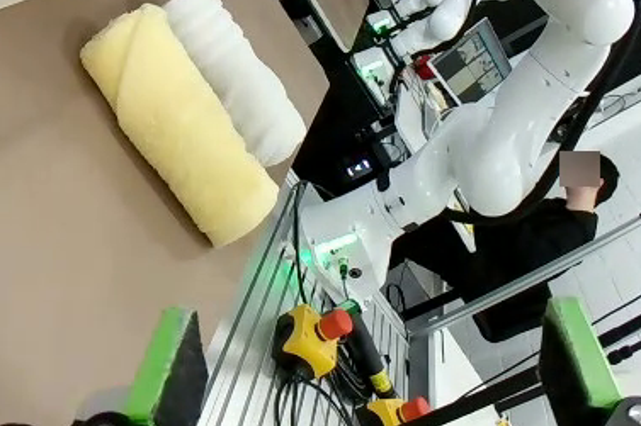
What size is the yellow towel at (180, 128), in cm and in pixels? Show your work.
True size ≈ 21.2 cm
Opposite edges: (112, 23), (248, 233)
Size in the image = √((248 - 112)² + (233 - 23)²) = 250 px
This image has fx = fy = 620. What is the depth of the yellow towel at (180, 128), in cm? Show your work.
Depth = focal length × true size / size in the image = 620 × 21.2 / 250 = 52.6 cm
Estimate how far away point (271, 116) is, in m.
0.641
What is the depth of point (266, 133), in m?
0.640
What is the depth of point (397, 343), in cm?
120.7
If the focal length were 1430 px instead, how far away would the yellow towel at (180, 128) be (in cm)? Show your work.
Depth = focal length × true size / size in the image = 1430 × 21.2 / 250 = 121.3 cm
